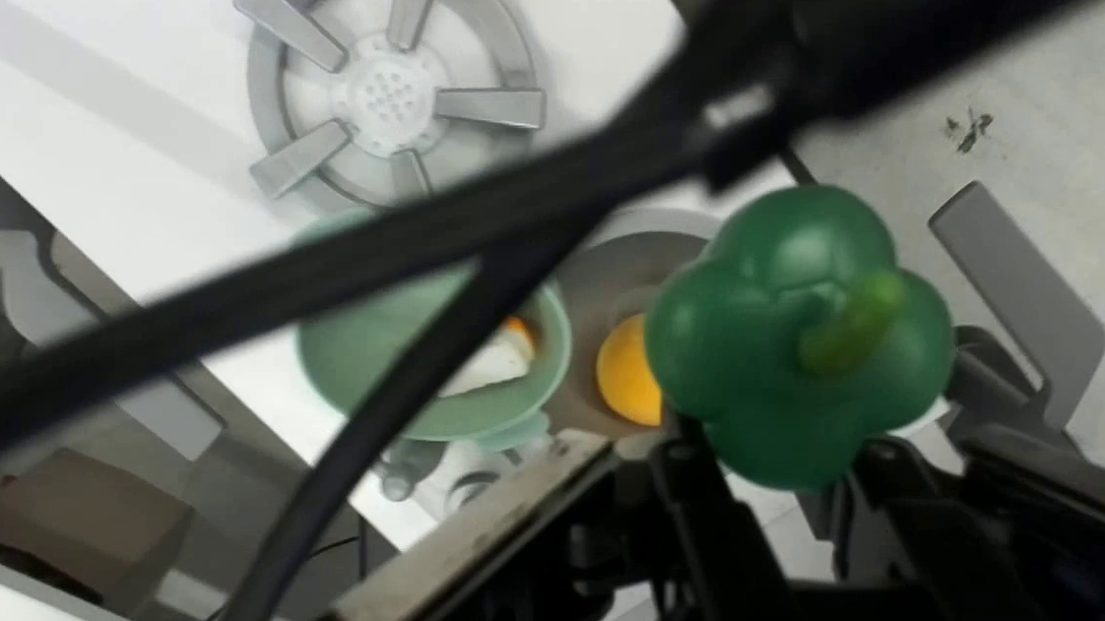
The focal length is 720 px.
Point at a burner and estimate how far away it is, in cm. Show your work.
Pixel: (398, 98)
Opposite edges: (251, 103), (544, 103)
Size in pixels = 544 - 251 = 293 px
True size ≈ 13.6 cm
Distance = focal length × true size / size in pixels = 720 × 13.6 / 293 = 33.4 cm
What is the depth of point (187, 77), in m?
0.335
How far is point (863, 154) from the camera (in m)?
1.253
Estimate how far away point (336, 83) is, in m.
0.329
